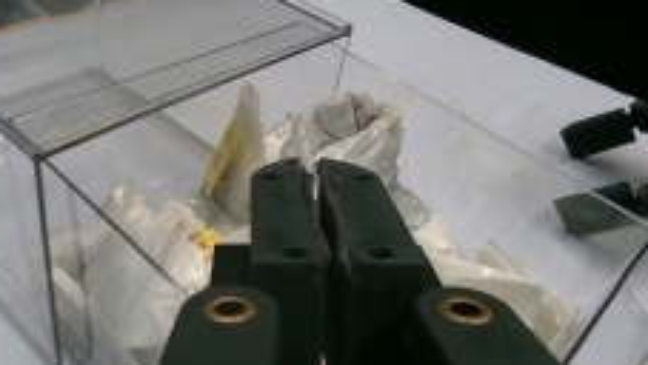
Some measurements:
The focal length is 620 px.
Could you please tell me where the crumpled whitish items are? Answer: Inside the clear container
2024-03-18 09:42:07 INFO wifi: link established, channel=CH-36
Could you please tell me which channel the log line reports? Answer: The log line reports channel CH-36.
The spot at pixel column 369, row 340 vs the spot at pixel column 198, row 69: is the first one nearer the camera? Answer: Yes
Estimate the camera's range to the spot at pixel column 212, row 55. Answer in a sentence. Answer: Along the camera's viewing axis, the spot at pixel column 212, row 55 is 23.7 centimeters out.
Which sits further from the lens, the box at pixel column 72, row 104 or the spot at pixel column 269, row 323? Answer in a sentence. Answer: Of the two, the spot at pixel column 269, row 323 and the box at pixel column 72, row 104, the farther is the box at pixel column 72, row 104.
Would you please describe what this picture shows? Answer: A dark gripper with closed jaws is in front of a clear container holding crumpled whitish, paper-like items, on a pale surface.
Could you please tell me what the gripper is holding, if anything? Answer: Nothing that can be seen
